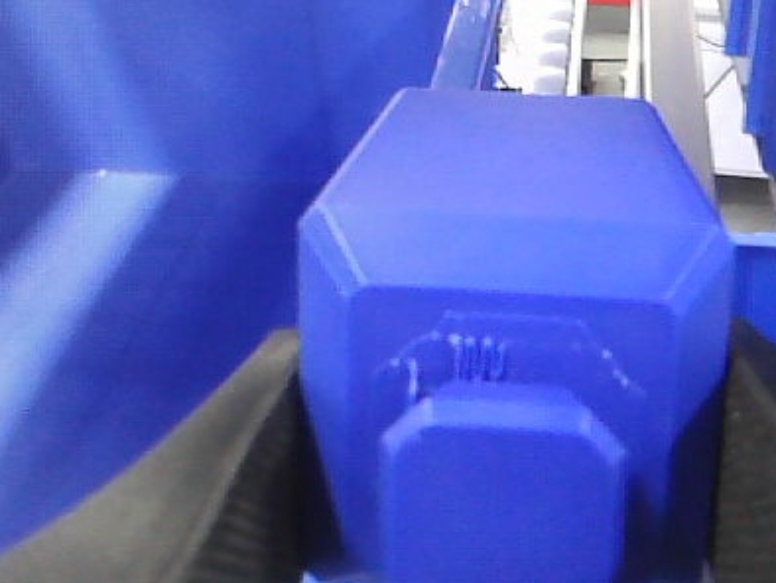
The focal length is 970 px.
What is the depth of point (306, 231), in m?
0.10
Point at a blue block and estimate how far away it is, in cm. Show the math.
Position in the image: (517, 259)
Opposite edges: (305, 346), (724, 369)
Size in pixels = sqrt((724 - 305)^2 + (369 - 346)^2) = 420 px
Physical size: about 4.3 cm
Depth = focal length * physical size / size in pixels = 970 * 4.3 / 420 = 9.9 cm
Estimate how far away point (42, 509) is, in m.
0.41
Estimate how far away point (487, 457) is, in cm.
8.9
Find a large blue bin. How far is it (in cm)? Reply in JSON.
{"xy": [119, 95], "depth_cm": 57.7}
